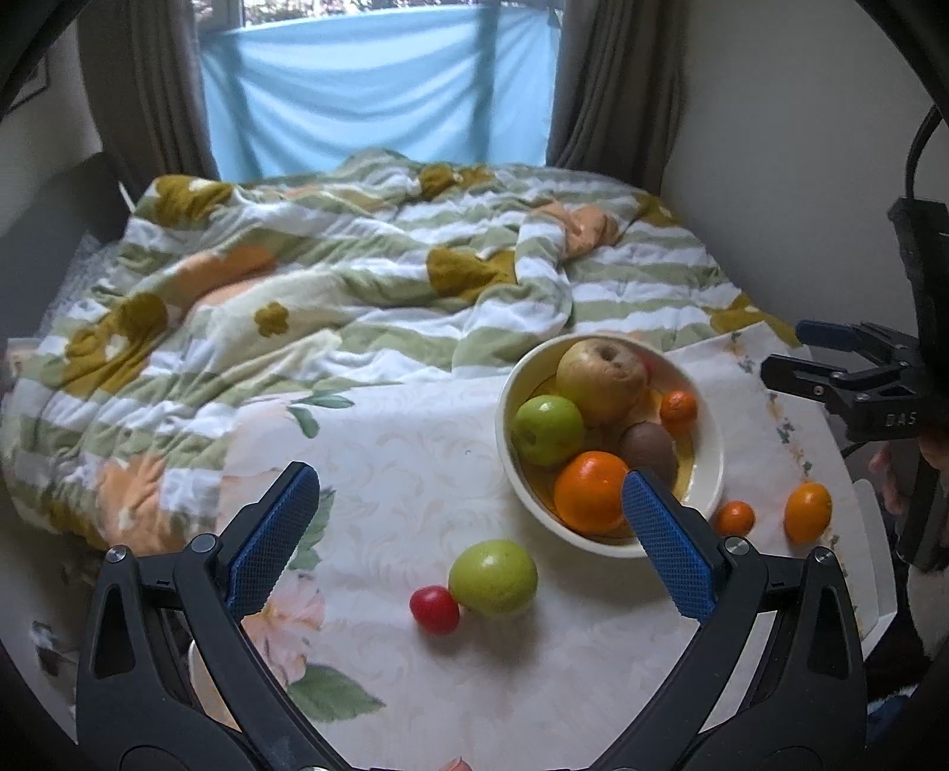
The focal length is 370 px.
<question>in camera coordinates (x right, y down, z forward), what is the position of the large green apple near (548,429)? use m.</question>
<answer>(0.051, 0.045, 0.240)</answer>
